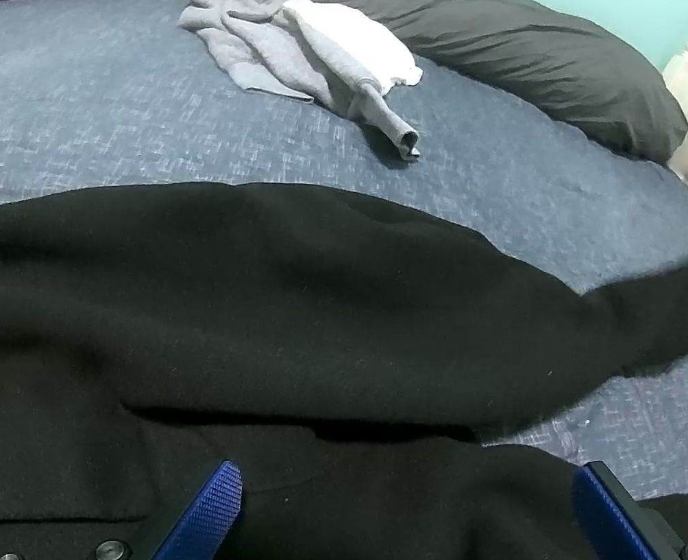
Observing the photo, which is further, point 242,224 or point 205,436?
point 242,224

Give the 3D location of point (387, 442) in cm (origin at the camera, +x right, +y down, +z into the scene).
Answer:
(1.8, 6.9, 17.0)

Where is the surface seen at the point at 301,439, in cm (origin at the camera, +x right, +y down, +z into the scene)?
(-1.7, 5.9, 15.0)

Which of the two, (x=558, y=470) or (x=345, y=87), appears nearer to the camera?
(x=558, y=470)

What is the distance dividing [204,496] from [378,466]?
0.294 feet

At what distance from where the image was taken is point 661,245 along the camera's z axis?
0.56m

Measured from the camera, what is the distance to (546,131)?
27.56 inches

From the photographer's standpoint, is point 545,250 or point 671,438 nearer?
point 671,438

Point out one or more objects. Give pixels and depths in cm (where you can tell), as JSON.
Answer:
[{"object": "black garment", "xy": [265, 316], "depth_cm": 17.2}, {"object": "blue bedspread", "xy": [62, 96]}]

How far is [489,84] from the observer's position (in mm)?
762

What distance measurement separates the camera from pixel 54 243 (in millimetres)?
132

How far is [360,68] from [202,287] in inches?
13.11

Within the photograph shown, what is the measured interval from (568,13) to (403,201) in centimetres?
98.9

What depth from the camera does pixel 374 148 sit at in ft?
1.30

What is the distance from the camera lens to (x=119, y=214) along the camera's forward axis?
0.15 meters

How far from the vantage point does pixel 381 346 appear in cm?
18.5

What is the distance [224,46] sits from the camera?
16.95 inches
